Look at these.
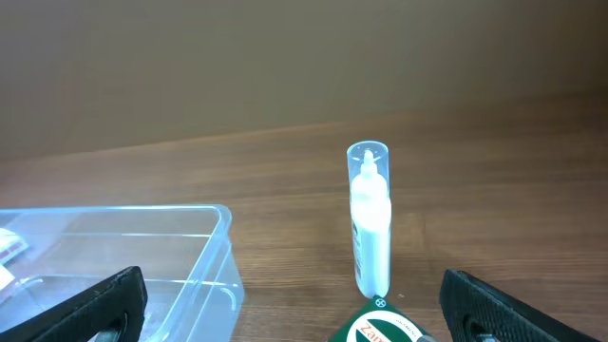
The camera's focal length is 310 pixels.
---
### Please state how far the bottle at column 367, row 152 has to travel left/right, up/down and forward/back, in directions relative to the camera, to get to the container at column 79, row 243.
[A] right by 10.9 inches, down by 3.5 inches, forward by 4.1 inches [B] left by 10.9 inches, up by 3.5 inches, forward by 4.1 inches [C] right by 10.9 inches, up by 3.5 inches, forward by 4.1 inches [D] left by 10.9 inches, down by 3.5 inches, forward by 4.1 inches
[D] left by 10.9 inches, down by 3.5 inches, forward by 4.1 inches

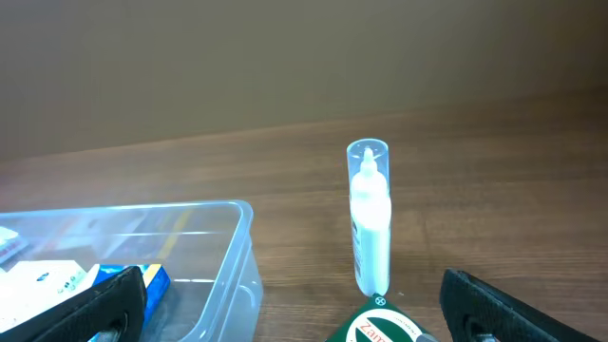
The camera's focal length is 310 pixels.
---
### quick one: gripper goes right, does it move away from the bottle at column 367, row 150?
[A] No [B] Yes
[A] No

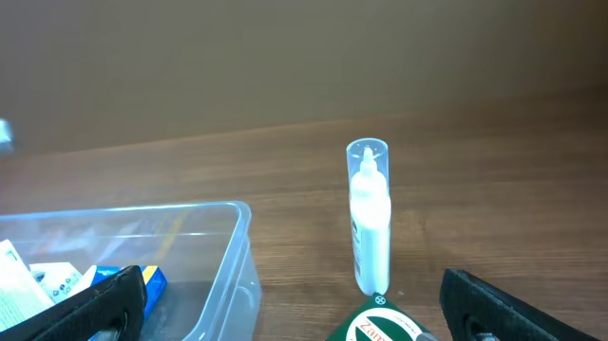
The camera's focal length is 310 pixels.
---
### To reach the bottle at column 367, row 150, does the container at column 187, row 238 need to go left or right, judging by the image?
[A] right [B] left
[A] right

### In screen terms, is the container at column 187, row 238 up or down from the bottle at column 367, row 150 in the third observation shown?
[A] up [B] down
[B] down

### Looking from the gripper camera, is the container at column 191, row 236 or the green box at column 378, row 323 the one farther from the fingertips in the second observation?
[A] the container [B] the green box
[A] the container

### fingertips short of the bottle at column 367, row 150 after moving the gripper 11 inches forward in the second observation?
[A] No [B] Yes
[A] No

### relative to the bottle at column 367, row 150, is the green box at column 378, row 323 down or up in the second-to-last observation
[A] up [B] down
[B] down

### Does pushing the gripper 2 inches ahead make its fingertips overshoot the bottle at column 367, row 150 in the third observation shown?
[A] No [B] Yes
[A] No

